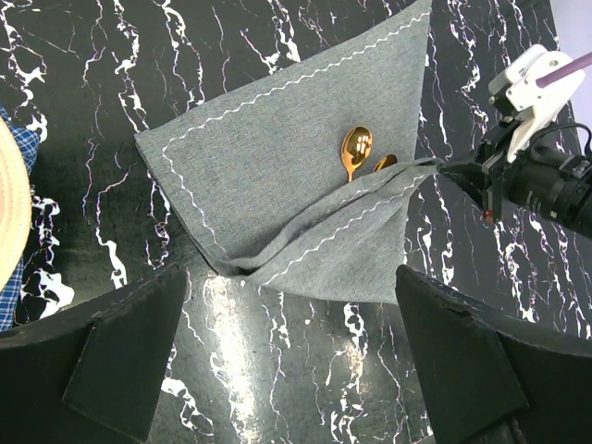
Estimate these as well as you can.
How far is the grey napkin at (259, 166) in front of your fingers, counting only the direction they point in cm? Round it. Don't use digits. Twenty-three centimetres
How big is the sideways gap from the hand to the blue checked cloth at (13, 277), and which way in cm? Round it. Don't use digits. Left by eighteen centimetres
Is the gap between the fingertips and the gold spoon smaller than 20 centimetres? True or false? False
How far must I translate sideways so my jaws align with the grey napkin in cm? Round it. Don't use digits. Left by four centimetres
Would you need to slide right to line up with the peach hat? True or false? False
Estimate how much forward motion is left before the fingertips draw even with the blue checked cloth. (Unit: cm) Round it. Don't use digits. Four centimetres
